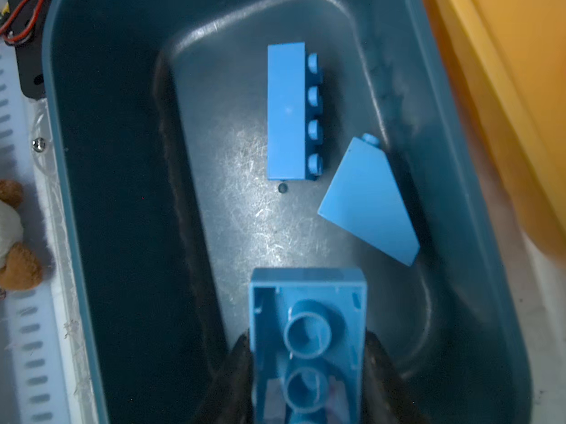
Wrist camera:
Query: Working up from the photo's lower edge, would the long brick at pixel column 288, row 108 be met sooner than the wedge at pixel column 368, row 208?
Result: no
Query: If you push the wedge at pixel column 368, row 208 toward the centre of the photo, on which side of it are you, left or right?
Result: right
